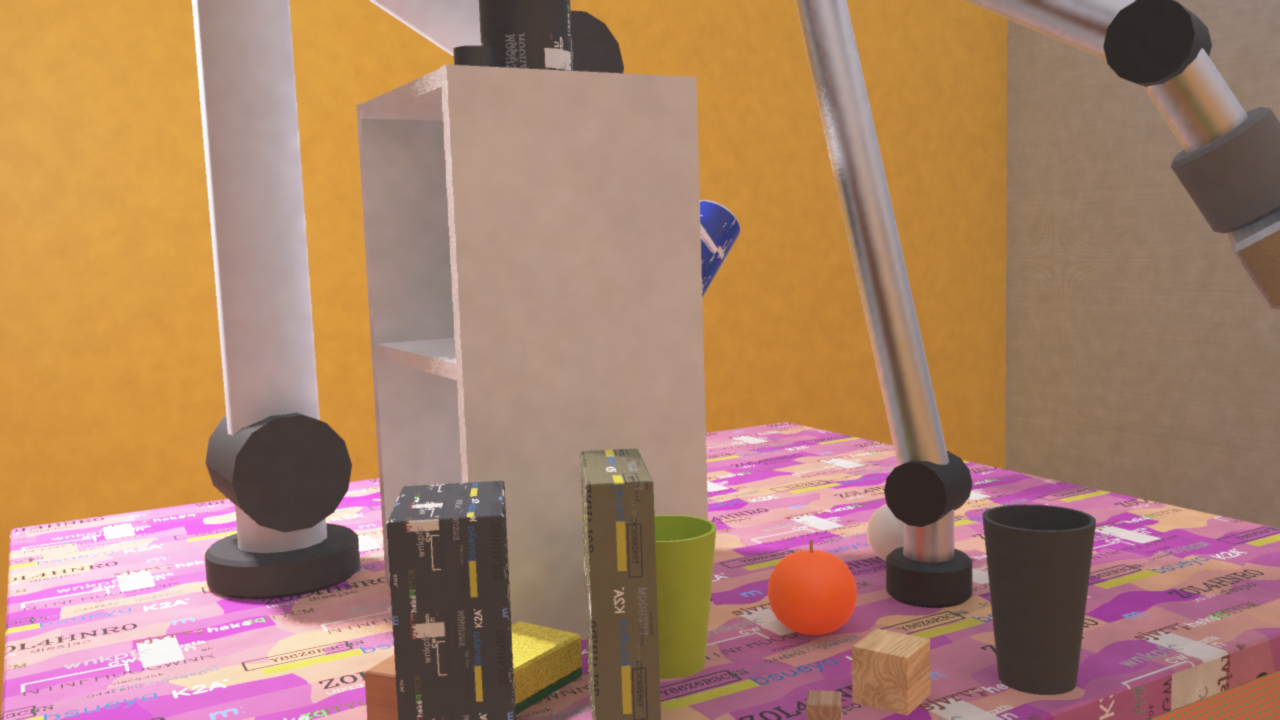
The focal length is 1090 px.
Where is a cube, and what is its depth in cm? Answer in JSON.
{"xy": [891, 671], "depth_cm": 69.9}
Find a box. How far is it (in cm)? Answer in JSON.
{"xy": [620, 585], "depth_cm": 63.2}
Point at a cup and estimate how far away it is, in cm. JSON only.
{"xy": [1038, 593], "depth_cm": 70.5}
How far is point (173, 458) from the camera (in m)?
3.12
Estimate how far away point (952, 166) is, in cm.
472.1
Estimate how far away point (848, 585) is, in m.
0.82
